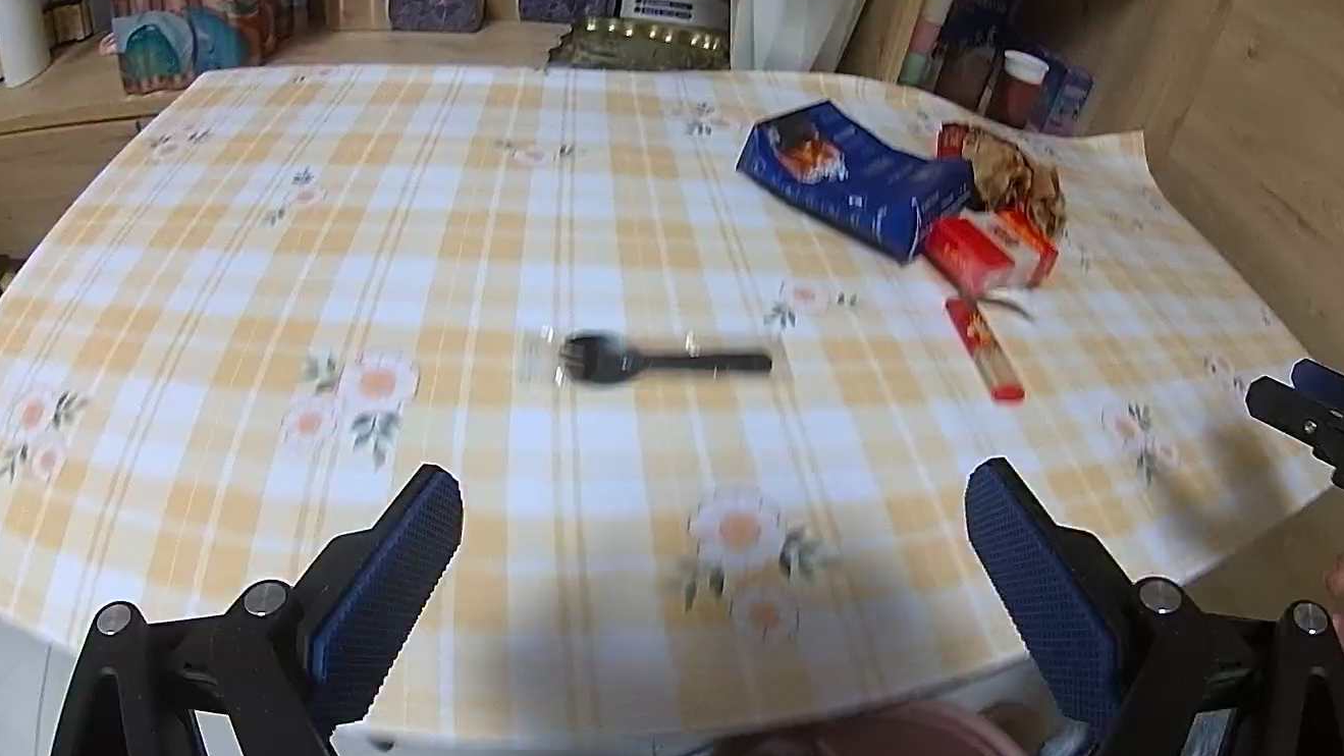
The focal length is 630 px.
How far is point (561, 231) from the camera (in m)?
0.372
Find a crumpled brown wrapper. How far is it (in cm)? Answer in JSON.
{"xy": [1015, 175], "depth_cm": 45.4}
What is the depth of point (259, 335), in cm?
25.8
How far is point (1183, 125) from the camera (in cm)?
74.9
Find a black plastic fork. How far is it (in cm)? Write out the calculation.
Position in the image: (658, 361)
Edges: (561, 359), (771, 359)
Apparent size = 771 - 561 = 210 px
True size ≈ 10.5 cm
Depth = focal length × true size / apparent size = 630 × 10.5 / 210 = 31.5 cm
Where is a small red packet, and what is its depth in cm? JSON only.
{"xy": [984, 348], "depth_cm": 36.2}
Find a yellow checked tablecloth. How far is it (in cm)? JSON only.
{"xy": [470, 241], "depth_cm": 34.8}
